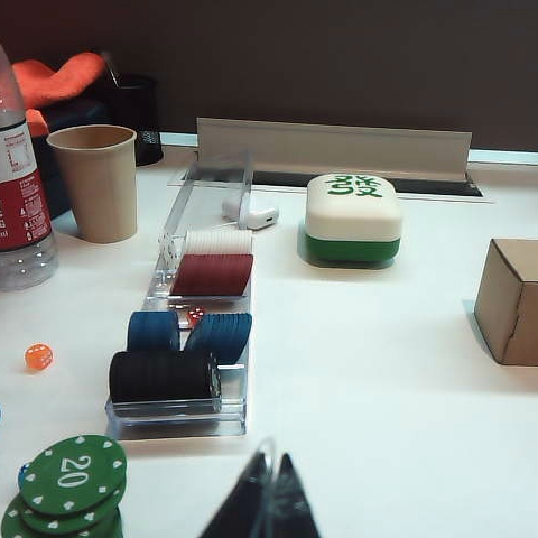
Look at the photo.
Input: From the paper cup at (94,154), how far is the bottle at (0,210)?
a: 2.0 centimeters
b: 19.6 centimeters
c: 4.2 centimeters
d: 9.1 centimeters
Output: d
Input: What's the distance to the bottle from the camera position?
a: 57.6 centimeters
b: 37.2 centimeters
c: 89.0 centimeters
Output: b
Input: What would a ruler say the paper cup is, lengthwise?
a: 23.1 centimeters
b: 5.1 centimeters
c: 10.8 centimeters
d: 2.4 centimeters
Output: c
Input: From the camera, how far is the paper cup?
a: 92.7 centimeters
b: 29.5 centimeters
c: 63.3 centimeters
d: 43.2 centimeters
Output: d
